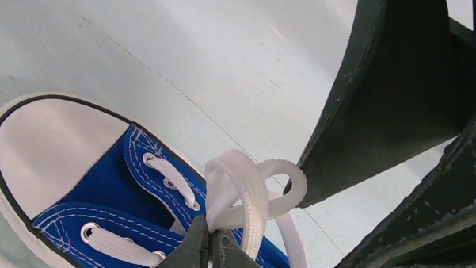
Prompt: What advance is still needed to bring the fingertips level with the shoe located at x=99, y=194? Tell me briefly.
Response: I'd say 2 cm.

Prompt: Is the shoe located at x=99, y=194 on the gripper's line, within 2.5 cm? (Y/N)
Response: N

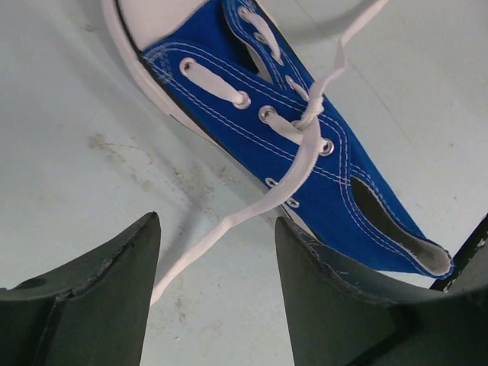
Prompt: What advance is still needed to bring the fingertips level with the shoe located at x=216, y=68? Tell me briefly.
Response: I'd say 8 cm.

